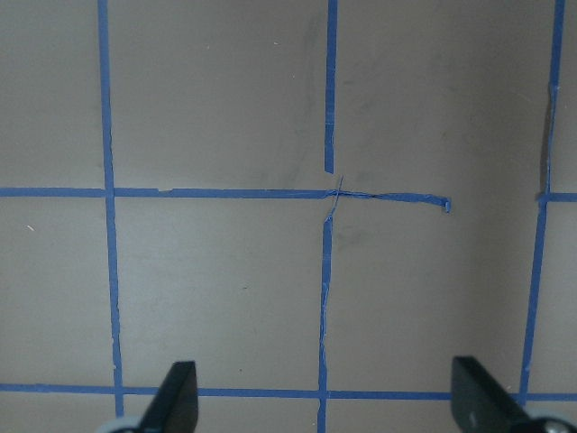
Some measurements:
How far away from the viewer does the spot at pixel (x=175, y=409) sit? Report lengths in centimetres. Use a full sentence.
Along the camera's viewing axis, the spot at pixel (x=175, y=409) is 11.9 cm out.

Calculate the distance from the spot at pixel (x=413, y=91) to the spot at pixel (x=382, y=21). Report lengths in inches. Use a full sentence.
In the real scene, the spot at pixel (x=413, y=91) and the spot at pixel (x=382, y=21) are separated by 3.1 in, point to point.

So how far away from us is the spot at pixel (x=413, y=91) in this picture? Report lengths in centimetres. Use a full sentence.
The spot at pixel (x=413, y=91) lies at roughly 44.1 cm from the camera.

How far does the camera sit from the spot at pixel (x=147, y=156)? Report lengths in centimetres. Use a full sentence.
From where the picture was taken, the spot at pixel (x=147, y=156) is about 45.7 cm away.

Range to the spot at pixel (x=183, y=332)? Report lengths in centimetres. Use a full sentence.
The spot at pixel (x=183, y=332) is at a depth of 48.5 cm.

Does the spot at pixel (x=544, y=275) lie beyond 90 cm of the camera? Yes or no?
no

